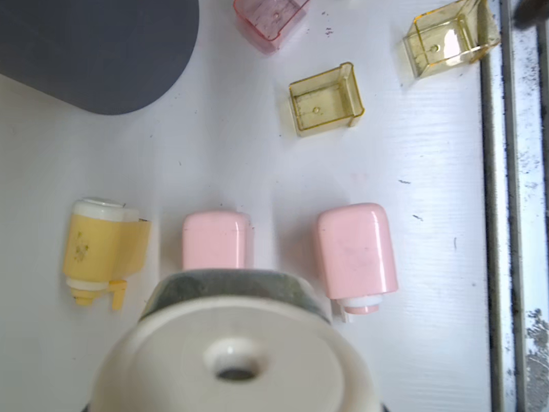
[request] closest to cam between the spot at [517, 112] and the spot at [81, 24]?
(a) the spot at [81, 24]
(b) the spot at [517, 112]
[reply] a
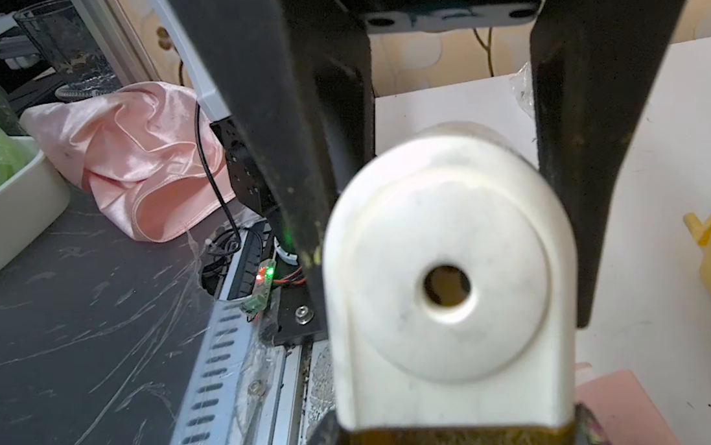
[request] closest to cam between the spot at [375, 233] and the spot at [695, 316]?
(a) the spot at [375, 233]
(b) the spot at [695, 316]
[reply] a
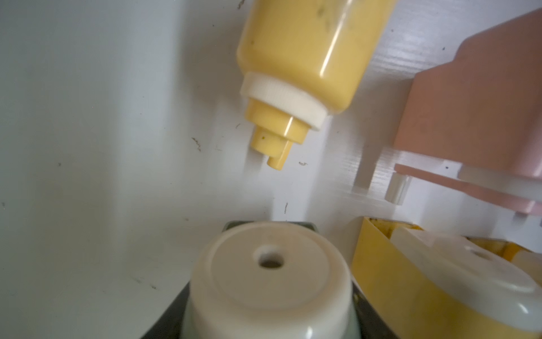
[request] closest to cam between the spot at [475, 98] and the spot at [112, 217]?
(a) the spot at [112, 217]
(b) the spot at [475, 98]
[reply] b
